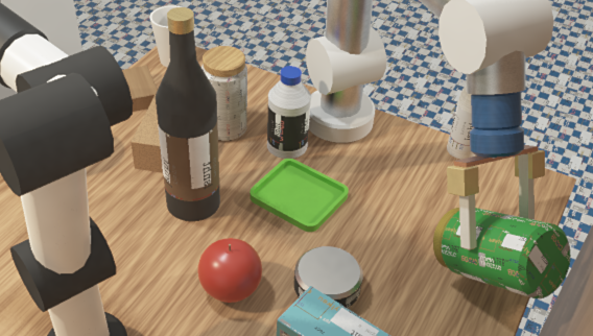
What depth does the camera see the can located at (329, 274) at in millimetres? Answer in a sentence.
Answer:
In camera coordinates, the can located at (329, 274) has a depth of 901 mm.
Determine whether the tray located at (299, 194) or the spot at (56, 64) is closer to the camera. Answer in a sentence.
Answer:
Between the tray located at (299, 194) and the spot at (56, 64), the one more in the foreground is the spot at (56, 64).
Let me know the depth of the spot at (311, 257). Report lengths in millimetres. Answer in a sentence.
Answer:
The camera sees the spot at (311, 257) at a depth of 921 mm.
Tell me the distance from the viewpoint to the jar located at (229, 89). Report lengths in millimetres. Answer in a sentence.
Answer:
The camera sees the jar located at (229, 89) at a depth of 1061 mm.
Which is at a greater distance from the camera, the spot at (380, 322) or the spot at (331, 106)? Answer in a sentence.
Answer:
Between the spot at (380, 322) and the spot at (331, 106), the greater distance from the camera belongs to the spot at (331, 106).
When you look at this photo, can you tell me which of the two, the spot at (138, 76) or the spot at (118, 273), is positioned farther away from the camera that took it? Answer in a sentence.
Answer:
Between the spot at (138, 76) and the spot at (118, 273), the one lying at greater depth is the spot at (138, 76).
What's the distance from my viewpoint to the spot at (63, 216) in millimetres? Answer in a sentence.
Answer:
Along the camera's viewing axis, the spot at (63, 216) is 608 mm out.
